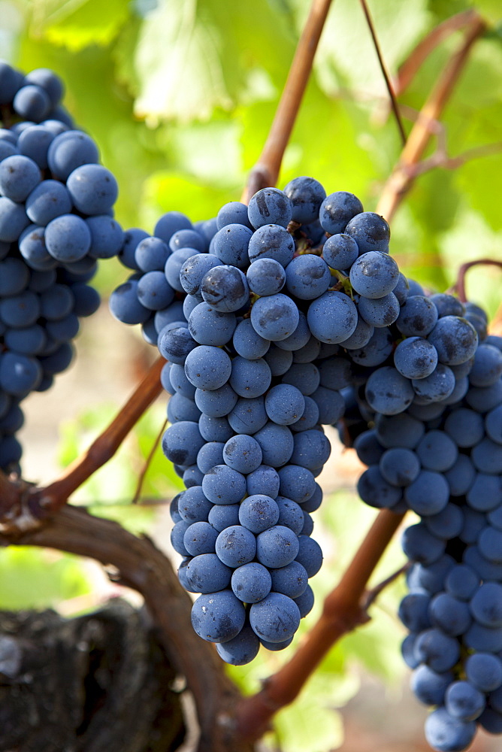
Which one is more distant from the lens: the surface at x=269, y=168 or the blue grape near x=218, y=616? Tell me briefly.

Farther: the surface at x=269, y=168

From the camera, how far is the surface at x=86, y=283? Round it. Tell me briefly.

Roughly 33 centimeters.

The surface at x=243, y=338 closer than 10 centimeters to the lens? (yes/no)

no

